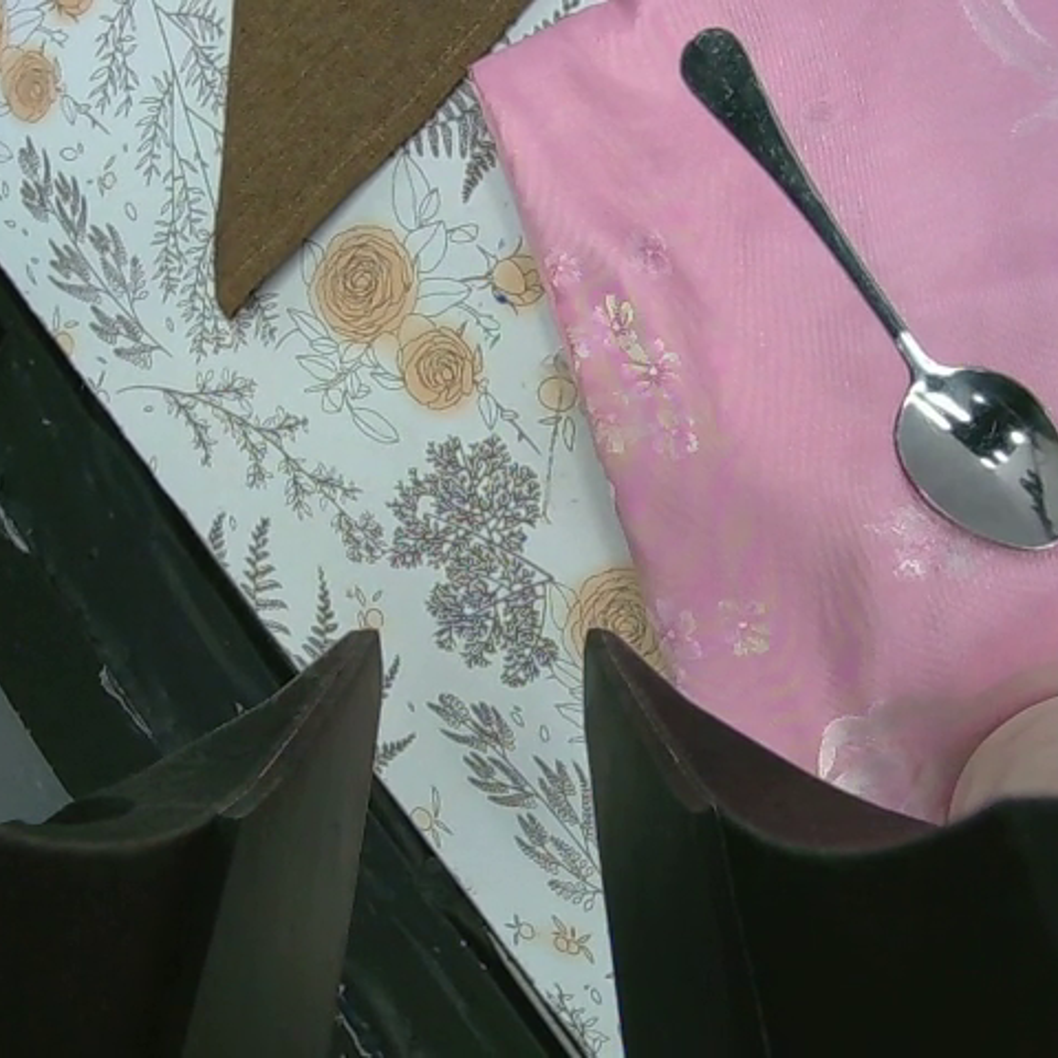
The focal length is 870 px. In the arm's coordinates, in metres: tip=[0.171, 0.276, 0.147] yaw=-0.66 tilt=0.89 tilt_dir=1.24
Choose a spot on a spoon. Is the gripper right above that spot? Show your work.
Spoon: pixel (984, 452)
Going straight down, the gripper lands at: (638, 581)
Gap right in the picture: about 0.093 m
Gap up in the picture: about 0.038 m
Picture right, in the arm's axes = (cos(yaw), sin(yaw)) = (cos(-0.66), sin(-0.66)) = (0.790, -0.613)
Picture up, in the arm's axes = (-sin(yaw), cos(yaw)) = (0.613, 0.790)
Move = gap right * picture right + gap up * picture up = 0.093 * (0.790, -0.613) + 0.038 * (0.613, 0.790) = (0.097, -0.027) m
Target = tip + move = (0.171, 0.276) + (0.097, -0.027) = (0.268, 0.249) m
Distance to move = sqrt(0.097^2 + (-0.027)^2) = 0.101 m
Lined up (within 0.02 m)? 0.101 >= 0.02, so no
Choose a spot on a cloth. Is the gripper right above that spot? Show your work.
Cloth: pixel (999, 144)
Going straight down, the gripper lands at: (638, 581)
Gap right in the picture: about 0.096 m
Gap up in the picture: about 0.119 m
Picture right, in the arm's axes = (cos(yaw), sin(yaw)) = (cos(-0.66), sin(-0.66)) = (0.790, -0.613)
Picture up, in the arm's axes = (-sin(yaw), cos(yaw)) = (0.613, 0.790)
Move = gap right * picture right + gap up * picture up = 0.096 * (0.790, -0.613) + 0.119 * (0.613, 0.790) = (0.149, 0.035) m
Target = tip + move = (0.171, 0.276) + (0.149, 0.035) = (0.320, 0.311) m
Distance to move = sqrt(0.149^2 + 0.035^2) = 0.153 m
Lined up (within 0.02 m)? 0.153 >= 0.02, so no
